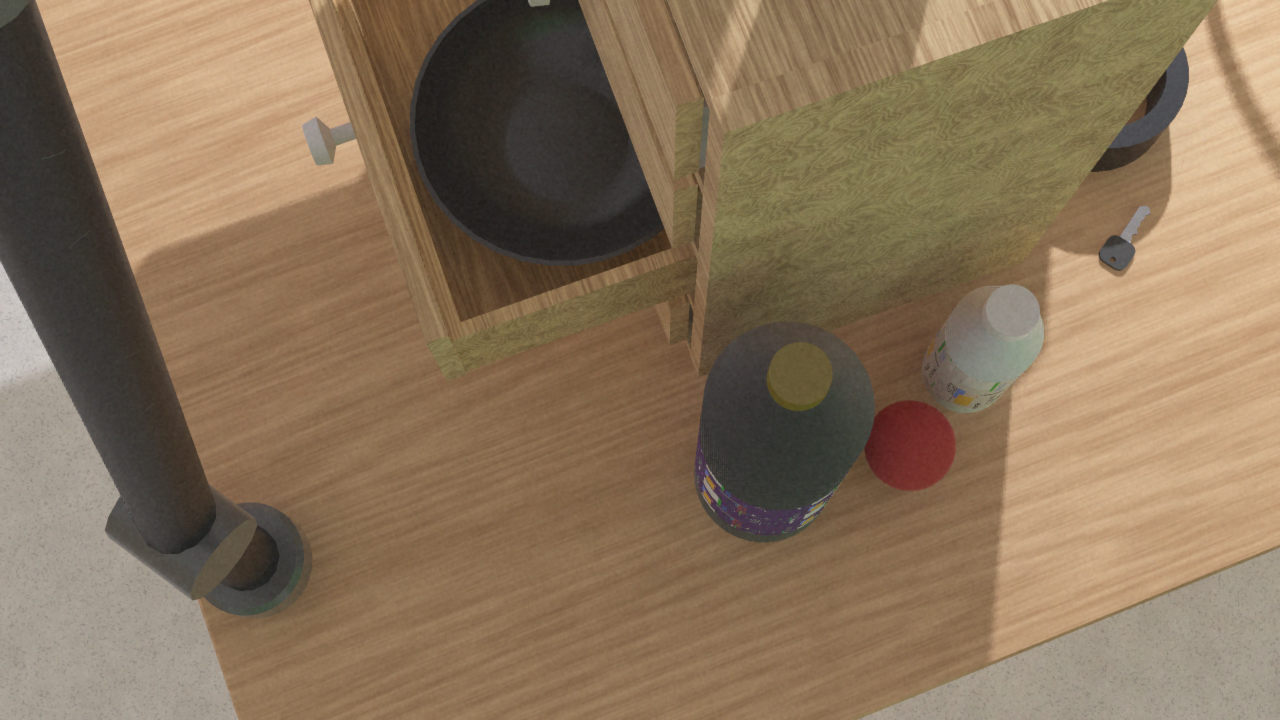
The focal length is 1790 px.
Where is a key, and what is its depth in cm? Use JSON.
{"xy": [1123, 243], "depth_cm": 116.8}
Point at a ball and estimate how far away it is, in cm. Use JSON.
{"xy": [910, 445], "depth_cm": 108.8}
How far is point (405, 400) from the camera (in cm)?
115.4
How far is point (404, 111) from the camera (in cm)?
105.8
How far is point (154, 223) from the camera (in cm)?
118.2
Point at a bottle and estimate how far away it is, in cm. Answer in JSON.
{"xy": [780, 429], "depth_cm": 86.9}
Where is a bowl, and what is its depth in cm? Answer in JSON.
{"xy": [529, 137], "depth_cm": 104.9}
